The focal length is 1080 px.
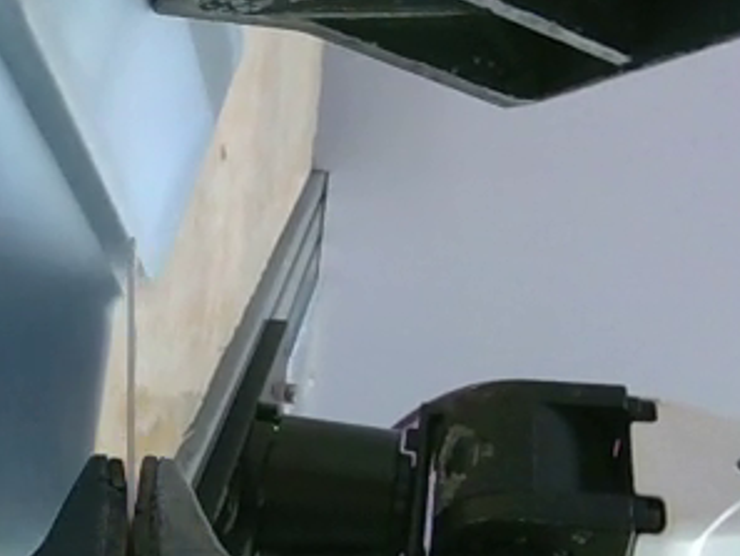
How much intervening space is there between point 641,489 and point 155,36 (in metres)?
0.282

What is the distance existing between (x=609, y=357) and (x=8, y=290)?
641mm

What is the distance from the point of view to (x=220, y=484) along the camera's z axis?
14.90 inches

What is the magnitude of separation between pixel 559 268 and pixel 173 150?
56.0 centimetres

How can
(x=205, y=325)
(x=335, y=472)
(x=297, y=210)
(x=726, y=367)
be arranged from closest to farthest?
1. (x=205, y=325)
2. (x=335, y=472)
3. (x=297, y=210)
4. (x=726, y=367)

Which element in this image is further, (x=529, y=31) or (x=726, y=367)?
(x=726, y=367)

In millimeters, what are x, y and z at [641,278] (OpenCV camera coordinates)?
(164, 1, 729)

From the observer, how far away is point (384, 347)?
0.765 metres

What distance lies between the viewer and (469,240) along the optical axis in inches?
28.83

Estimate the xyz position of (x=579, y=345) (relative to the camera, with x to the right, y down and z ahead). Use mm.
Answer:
(131, 45, 751)

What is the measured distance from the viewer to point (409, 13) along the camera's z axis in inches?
7.23

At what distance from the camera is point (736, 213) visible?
70.9 cm

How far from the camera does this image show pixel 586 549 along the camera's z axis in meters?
0.390

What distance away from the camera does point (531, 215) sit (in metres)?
0.722

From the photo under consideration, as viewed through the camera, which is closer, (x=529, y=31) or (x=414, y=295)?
(x=529, y=31)

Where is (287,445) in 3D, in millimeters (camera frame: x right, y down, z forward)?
(-33, 66, 425)

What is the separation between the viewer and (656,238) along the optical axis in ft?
2.361

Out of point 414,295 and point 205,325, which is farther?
point 414,295

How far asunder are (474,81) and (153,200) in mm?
60

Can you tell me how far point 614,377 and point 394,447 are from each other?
14.18 inches

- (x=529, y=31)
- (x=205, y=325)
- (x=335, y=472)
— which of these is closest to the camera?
(x=529, y=31)

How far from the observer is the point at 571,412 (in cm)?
41.9

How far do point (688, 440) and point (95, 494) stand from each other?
0.328m
